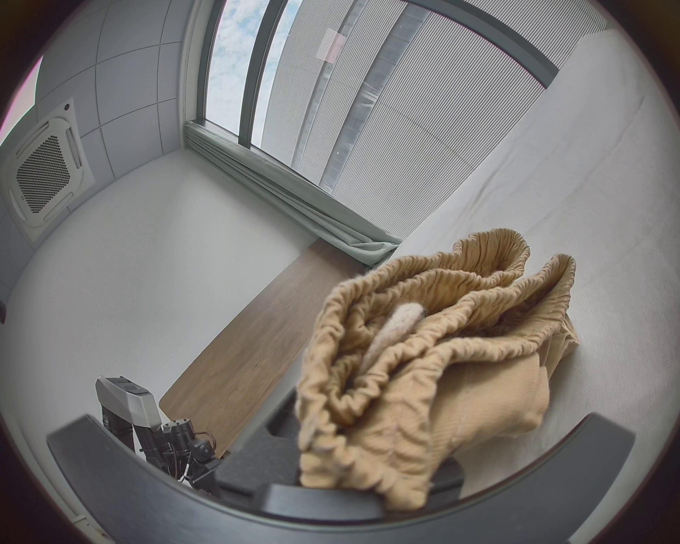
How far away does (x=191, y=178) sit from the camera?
4.271 feet

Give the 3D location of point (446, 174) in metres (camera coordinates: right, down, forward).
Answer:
(0.562, -0.516, 0.808)

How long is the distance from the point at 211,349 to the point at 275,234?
34.79 inches

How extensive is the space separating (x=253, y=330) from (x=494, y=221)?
3.496 ft

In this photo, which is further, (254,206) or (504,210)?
(254,206)

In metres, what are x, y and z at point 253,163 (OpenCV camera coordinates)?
(-0.656, -0.839, 1.203)

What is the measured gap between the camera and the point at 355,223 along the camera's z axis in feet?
3.898

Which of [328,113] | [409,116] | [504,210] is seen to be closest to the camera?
[504,210]

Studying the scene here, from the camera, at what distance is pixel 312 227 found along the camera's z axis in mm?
1274

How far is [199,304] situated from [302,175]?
1.110m

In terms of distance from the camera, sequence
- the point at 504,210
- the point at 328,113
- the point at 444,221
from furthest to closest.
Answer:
the point at 328,113
the point at 444,221
the point at 504,210

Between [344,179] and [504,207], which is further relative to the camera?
[344,179]

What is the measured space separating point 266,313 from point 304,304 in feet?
0.767

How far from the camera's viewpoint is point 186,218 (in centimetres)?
110.5

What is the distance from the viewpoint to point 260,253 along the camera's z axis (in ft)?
3.902

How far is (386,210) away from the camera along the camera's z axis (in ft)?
3.617

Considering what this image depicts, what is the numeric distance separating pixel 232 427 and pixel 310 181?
1519 millimetres

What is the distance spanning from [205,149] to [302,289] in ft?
5.656

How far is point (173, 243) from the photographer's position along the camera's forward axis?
3.219ft

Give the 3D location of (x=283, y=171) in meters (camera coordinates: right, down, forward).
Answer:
(-0.399, -0.718, 1.177)

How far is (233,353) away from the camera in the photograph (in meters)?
0.800

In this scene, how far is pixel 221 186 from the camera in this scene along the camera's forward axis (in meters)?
1.368

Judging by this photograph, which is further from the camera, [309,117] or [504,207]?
[309,117]
